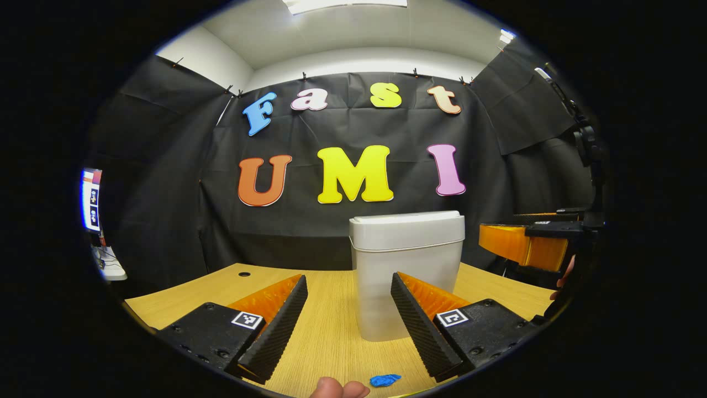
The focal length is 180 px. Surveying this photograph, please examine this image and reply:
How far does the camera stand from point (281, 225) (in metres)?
0.735

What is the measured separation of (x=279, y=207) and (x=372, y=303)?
25.49 inches

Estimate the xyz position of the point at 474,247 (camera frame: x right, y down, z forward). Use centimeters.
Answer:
(60.6, 25.5, 68.6)

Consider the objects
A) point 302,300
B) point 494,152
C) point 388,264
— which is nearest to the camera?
point 302,300

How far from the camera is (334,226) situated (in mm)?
750

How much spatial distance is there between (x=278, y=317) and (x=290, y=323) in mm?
20

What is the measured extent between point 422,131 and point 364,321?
0.939 m

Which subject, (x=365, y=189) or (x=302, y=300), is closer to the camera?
(x=302, y=300)

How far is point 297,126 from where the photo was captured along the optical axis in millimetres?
820

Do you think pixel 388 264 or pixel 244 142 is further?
pixel 244 142

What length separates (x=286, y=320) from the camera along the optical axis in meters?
0.082

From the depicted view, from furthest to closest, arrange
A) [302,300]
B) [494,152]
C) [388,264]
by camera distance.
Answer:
[494,152] > [388,264] > [302,300]

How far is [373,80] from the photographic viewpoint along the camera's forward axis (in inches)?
33.01

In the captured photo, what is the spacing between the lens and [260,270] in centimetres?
66.2

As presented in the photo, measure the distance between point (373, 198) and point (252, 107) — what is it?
958 millimetres

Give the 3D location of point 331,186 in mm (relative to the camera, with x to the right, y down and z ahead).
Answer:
(-89, -80, 784)

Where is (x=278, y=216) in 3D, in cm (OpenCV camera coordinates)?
(-33.0, 7.5, 74.2)

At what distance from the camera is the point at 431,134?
2.609 ft

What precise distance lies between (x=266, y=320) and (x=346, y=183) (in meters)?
0.739

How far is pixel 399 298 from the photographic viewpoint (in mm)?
120

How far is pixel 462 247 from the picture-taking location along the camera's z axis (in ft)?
0.825

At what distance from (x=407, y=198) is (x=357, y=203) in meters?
0.233

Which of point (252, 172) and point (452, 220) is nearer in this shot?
point (452, 220)
